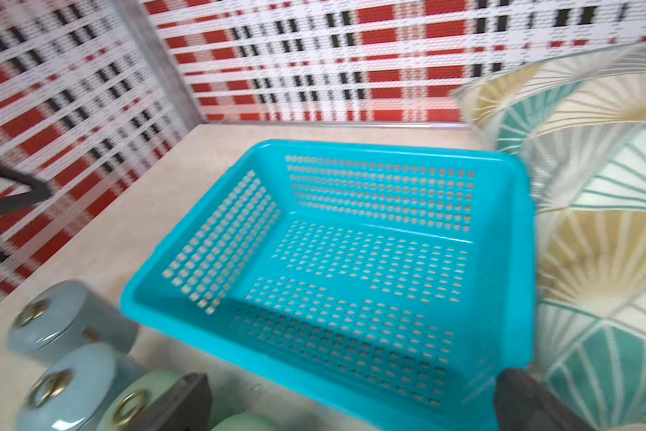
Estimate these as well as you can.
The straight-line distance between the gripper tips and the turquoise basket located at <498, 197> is 298 mm.
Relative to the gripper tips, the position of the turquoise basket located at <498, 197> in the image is higher.
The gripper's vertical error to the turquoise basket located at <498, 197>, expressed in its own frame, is 41 mm down.
